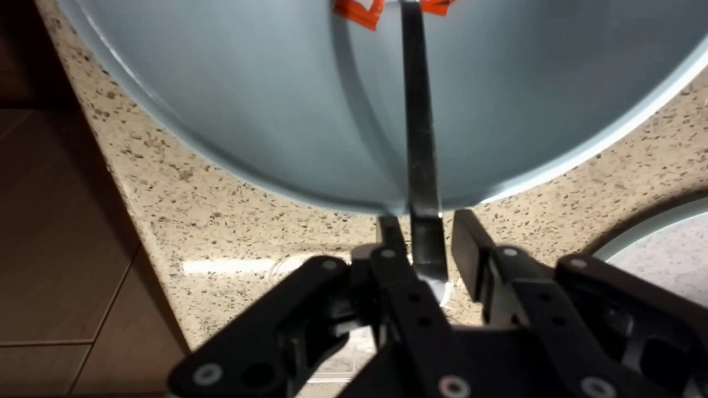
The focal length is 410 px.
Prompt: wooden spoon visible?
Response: No

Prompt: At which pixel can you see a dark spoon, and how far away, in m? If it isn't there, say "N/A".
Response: (x=418, y=111), 0.16 m

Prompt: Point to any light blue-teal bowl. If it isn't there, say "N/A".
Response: (x=221, y=105)

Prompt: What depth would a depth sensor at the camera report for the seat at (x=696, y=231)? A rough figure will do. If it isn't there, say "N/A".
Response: N/A

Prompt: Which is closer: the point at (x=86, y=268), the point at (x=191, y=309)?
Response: The point at (x=191, y=309)

